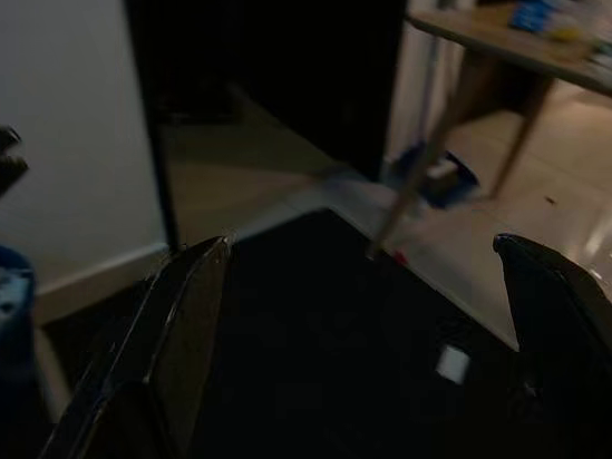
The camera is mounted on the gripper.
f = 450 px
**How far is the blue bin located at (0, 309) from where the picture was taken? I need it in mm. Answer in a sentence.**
The blue bin located at (0, 309) sits 805mm from the camera.

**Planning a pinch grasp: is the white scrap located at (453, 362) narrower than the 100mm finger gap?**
yes

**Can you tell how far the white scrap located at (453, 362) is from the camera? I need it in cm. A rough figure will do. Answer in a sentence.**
In this image, the depth of the white scrap located at (453, 362) is roughly 105cm.

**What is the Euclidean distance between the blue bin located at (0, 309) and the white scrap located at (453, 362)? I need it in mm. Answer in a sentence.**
A straight line from the blue bin located at (0, 309) to the white scrap located at (453, 362) would be 928mm long.

